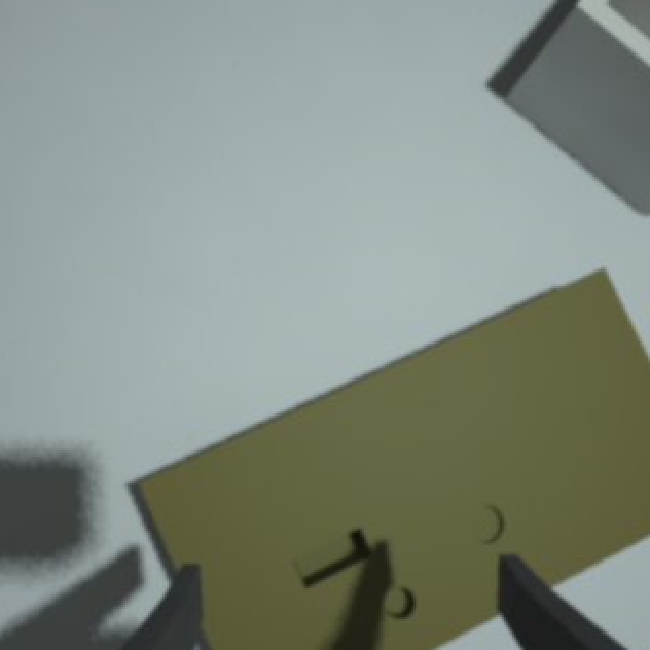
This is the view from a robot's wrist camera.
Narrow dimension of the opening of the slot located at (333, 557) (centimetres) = 1.2
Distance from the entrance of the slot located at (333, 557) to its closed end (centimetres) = 1.6
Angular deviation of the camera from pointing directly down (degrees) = 12
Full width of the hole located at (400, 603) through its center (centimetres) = 1.3
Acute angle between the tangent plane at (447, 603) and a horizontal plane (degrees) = 0
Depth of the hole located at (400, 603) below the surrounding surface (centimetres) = 0.8
